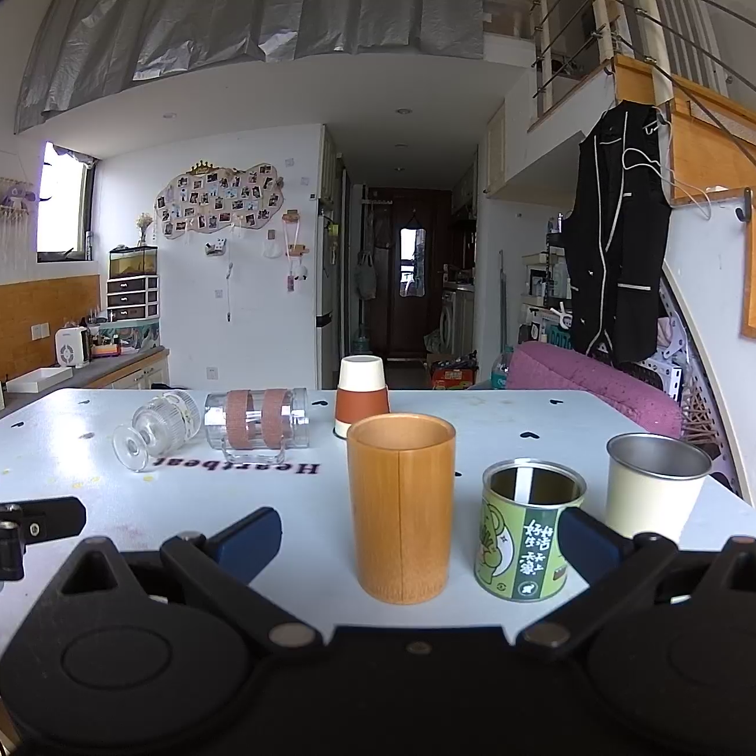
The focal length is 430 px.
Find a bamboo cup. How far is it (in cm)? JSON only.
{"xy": [400, 505], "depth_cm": 25.4}
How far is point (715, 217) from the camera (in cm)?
60.0
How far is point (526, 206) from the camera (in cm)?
239.0
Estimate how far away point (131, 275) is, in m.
2.233
